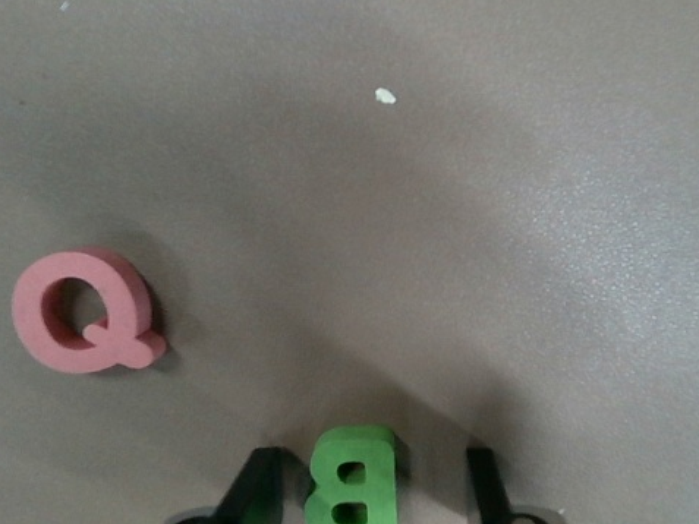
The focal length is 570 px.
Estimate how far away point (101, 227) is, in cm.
14.7
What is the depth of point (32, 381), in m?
0.154
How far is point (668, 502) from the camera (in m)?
0.152
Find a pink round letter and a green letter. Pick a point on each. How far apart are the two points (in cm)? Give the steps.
Pink round letter: pixel (122, 338), depth ~ 14.4 cm
Green letter: pixel (350, 511), depth ~ 15.1 cm
Gap across the image ~ 7.4 cm
Depth gap = 15.1 - 14.4 = 0.7 cm
Total distance = sqrt(gap across the image**2 + depth gap**2) = sqrt(7.4**2 + 0.7**2) = 7.4 cm
